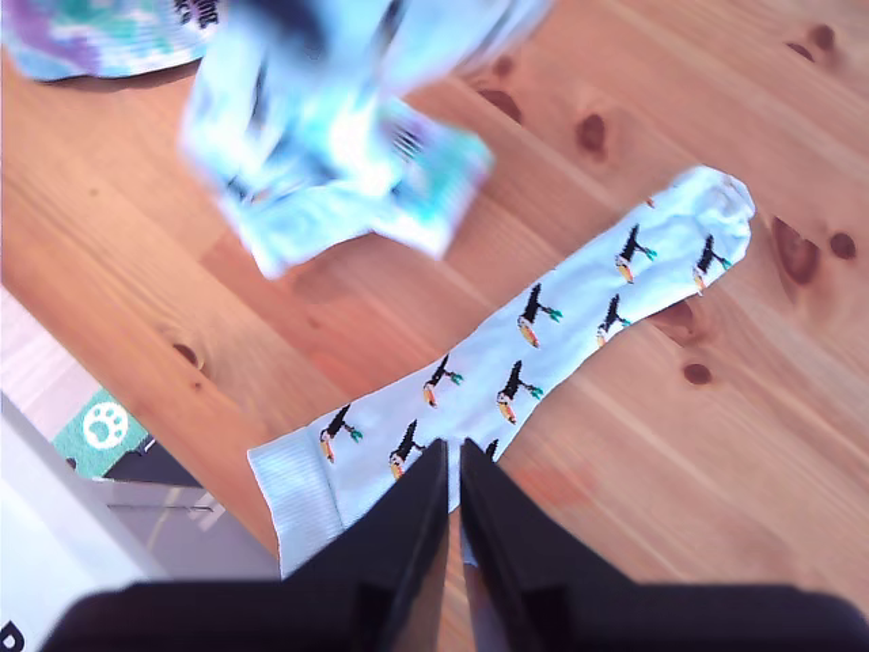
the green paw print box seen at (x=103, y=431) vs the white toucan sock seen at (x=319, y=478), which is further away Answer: green paw print box
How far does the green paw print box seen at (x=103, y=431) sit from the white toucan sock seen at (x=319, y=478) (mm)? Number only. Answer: 899
